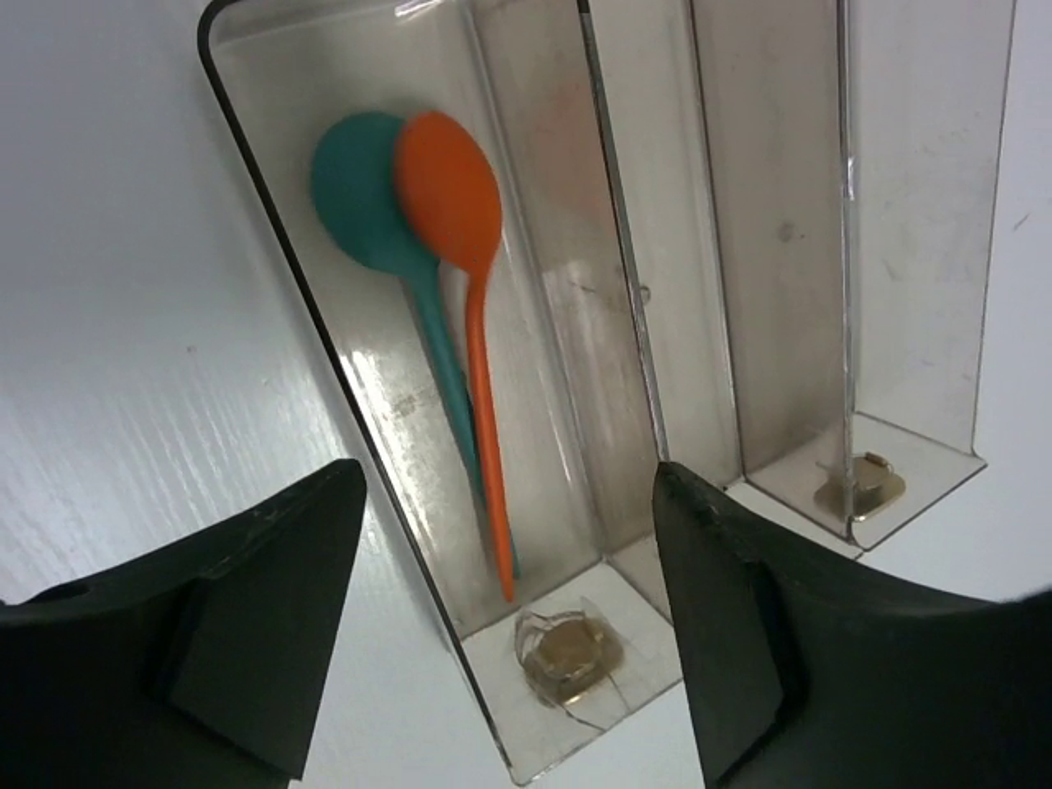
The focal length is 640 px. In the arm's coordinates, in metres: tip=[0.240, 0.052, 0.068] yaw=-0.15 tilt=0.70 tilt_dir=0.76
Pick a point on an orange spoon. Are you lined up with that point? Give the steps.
Orange spoon: pixel (447, 189)
Spot straight below the gripper: (408, 384)
Error right in the picture ≈ 0.010 m
Error up in the picture ≈ 0.061 m
Picture right, in the arm's axes = (cos(yaw), sin(yaw)) = (cos(-0.15), sin(-0.15)) = (0.989, -0.149)
Picture up, in the arm's axes = (-sin(yaw), cos(yaw)) = (0.149, 0.989)
Move = error right * picture right + error up * picture up = 0.010 * (0.989, -0.149) + 0.061 * (0.149, 0.989) = (0.019, 0.059) m
Goal = tip + move = (0.240, 0.052) + (0.019, 0.059) = (0.259, 0.111) m
Distance to move = sqrt(0.019^2 + 0.059^2) = 0.062 m
Lined up (within 0.02 m)? 0.062 >= 0.02, so no
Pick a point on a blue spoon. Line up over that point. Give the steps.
Blue spoon: pixel (352, 189)
Spot straight below the gripper: (408, 384)
Error right in the picture ≈ -0.014 m
Error up in the picture ≈ 0.062 m
Picture right, in the arm's axes = (cos(yaw), sin(yaw)) = (cos(-0.15), sin(-0.15)) = (0.989, -0.149)
Picture up, in the arm's axes = (-sin(yaw), cos(yaw)) = (0.149, 0.989)
Move = error right * picture right + error up * picture up = -0.014 * (0.989, -0.149) + 0.062 * (0.149, 0.989) = (-0.005, 0.063) m
Goal = tip + move = (0.240, 0.052) + (-0.005, 0.063) = (0.235, 0.115) m
Distance to move = sqrt((-0.005)^2 + 0.063^2) = 0.063 m
Lined up to begin with (within 0.02 m)? 0.063 >= 0.02, so no
